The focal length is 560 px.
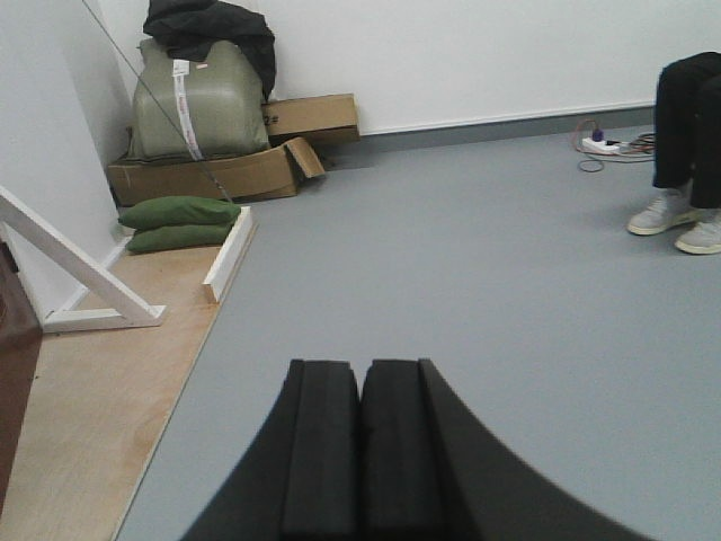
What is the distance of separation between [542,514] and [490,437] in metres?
0.025

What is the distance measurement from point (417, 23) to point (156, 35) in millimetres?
1290

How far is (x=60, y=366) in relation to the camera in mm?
1687

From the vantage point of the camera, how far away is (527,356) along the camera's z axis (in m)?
1.512

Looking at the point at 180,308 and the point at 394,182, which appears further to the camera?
the point at 394,182

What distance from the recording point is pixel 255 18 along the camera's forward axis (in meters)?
2.716

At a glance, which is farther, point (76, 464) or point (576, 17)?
point (576, 17)

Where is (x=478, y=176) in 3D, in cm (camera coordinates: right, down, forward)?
(56.8, -37.1, 270.5)

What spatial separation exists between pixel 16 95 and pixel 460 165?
6.351 ft

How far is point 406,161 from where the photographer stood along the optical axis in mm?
3020

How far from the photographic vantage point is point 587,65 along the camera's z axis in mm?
2956

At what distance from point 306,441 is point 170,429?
1.445 m

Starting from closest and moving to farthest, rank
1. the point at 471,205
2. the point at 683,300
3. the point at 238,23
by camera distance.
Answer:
the point at 683,300
the point at 471,205
the point at 238,23

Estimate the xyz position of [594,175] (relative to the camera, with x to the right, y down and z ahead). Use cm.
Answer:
(106.2, -35.4, 256.0)

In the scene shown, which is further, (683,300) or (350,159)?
(350,159)

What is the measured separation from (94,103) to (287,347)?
6.116ft

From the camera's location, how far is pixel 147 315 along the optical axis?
5.949 feet

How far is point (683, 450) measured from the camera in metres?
1.186

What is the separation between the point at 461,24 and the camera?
288.2cm

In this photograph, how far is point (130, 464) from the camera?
4.300 ft

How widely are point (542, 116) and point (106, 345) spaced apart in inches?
96.29

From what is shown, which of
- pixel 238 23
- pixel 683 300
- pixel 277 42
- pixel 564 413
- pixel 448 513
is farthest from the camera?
pixel 277 42

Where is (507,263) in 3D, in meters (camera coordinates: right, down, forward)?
(0.512, 0.036, 1.956)
